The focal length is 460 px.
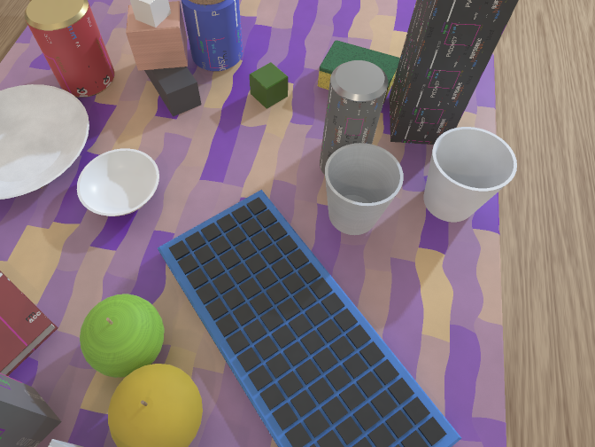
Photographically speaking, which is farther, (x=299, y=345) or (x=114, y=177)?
(x=114, y=177)

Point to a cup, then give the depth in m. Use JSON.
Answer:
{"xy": [468, 168], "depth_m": 0.516}

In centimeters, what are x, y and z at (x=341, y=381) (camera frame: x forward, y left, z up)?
(40.7, -3.8, -13.8)

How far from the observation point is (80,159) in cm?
54.0

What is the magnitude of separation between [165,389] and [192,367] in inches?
2.93

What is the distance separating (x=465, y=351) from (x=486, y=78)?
14.59 inches

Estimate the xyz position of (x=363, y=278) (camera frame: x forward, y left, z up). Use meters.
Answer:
(0.476, -0.066, -0.056)

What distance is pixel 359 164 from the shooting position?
487 mm

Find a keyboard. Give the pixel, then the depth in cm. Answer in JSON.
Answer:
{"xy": [297, 336], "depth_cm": 42.8}

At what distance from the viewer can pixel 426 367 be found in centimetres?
43.4

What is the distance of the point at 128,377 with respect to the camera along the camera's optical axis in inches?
14.23

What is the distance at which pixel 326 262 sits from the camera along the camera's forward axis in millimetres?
484

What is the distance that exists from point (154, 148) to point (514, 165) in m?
0.393

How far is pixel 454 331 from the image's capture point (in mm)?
453

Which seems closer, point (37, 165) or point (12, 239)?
point (12, 239)

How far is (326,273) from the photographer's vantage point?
0.462 metres

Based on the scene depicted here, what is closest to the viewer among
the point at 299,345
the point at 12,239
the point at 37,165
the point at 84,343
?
the point at 84,343

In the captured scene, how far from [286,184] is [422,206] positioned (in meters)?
0.153

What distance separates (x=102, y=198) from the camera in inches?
19.98

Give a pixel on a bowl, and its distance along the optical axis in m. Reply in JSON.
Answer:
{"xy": [118, 182], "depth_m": 0.520}
